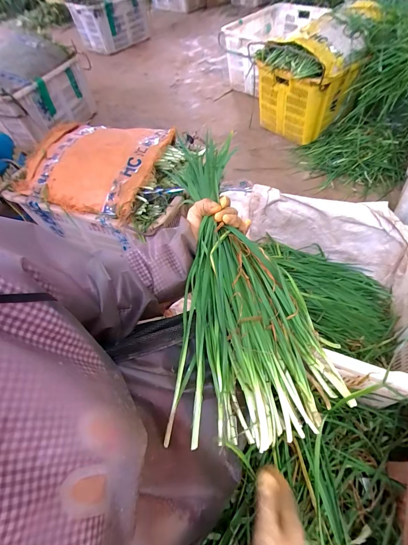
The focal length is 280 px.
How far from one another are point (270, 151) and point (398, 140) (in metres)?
0.584

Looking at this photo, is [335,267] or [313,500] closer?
[313,500]

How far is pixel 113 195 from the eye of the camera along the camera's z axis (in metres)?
0.838

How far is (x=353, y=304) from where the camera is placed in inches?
31.02

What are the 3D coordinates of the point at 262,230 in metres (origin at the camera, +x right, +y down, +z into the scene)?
(0.198, -0.141, 0.924)

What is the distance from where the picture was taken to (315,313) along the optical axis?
776mm

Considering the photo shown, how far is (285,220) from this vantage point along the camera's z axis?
85.8 centimetres

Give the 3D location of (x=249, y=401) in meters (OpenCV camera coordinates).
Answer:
(0.063, 0.178, 0.370)

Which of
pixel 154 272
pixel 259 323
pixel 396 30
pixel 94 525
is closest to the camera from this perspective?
pixel 94 525

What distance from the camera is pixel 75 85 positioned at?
65.25 inches

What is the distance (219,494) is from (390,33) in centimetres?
176.4

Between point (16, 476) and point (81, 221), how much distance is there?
80.5 centimetres

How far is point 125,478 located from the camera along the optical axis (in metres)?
0.257

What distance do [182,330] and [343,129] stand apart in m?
1.407

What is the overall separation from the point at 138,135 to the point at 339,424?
105.9cm

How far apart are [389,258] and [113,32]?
2588 millimetres

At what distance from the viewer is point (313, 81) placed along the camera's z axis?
1205 mm

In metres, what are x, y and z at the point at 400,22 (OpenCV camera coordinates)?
(0.832, -1.053, 1.155)

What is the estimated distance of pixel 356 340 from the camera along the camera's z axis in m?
0.748

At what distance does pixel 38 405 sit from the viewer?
22.5 cm

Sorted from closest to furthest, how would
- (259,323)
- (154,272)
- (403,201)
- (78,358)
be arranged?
(78,358) < (259,323) < (154,272) < (403,201)

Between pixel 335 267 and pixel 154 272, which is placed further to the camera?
pixel 335 267

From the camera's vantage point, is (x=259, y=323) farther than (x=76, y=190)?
No
